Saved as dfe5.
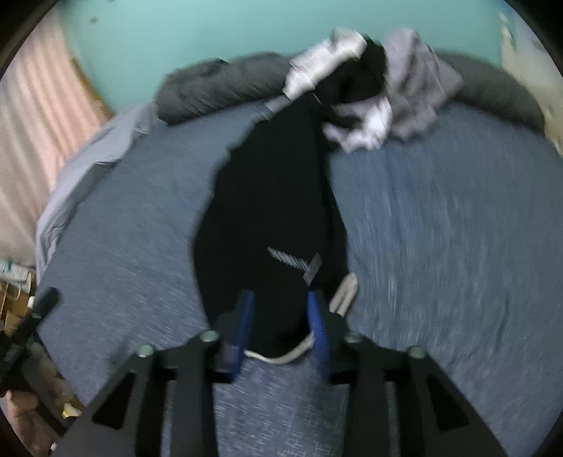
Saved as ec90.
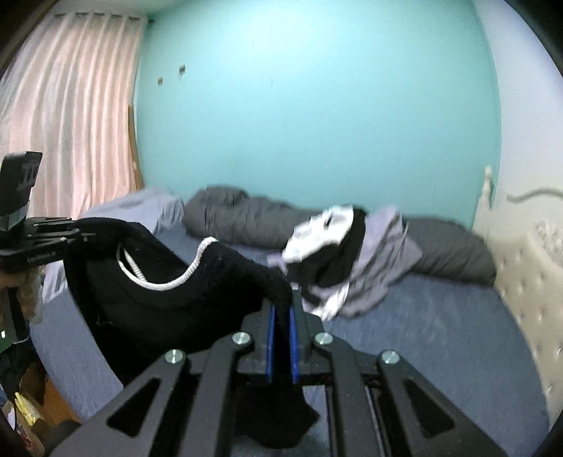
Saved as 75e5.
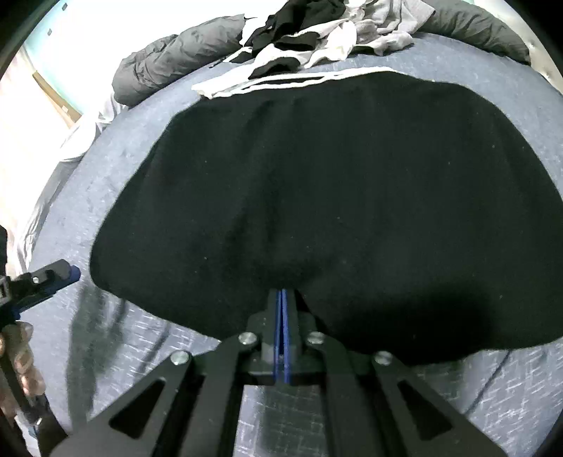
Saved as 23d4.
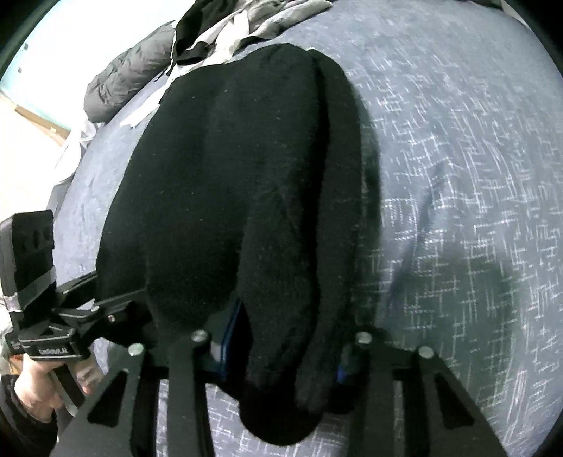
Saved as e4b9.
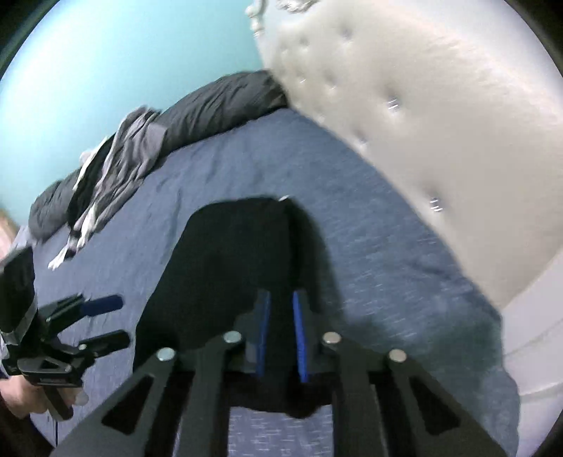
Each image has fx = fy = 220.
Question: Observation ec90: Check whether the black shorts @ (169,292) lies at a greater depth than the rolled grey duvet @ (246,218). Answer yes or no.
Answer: No

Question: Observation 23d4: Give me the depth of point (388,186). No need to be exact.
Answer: I'd estimate 11 centimetres.

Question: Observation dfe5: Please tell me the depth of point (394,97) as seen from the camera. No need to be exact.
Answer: Roughly 40 centimetres from the viewpoint.

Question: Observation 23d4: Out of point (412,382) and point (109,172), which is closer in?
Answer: Going with point (412,382).

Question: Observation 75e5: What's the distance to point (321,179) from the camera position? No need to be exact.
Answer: The depth is 14 centimetres.

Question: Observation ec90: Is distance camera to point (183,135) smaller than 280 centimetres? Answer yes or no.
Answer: Yes

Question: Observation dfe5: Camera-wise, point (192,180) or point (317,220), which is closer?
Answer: Going with point (317,220).

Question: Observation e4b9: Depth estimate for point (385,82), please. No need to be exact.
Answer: Depth: 20 centimetres.

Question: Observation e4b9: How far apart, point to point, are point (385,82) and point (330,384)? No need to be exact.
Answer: They're about 31 centimetres apart.

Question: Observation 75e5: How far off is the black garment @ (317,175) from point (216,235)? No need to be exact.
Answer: approx 8 centimetres

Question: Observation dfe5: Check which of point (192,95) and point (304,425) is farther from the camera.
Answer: Point (192,95) sits farther back.

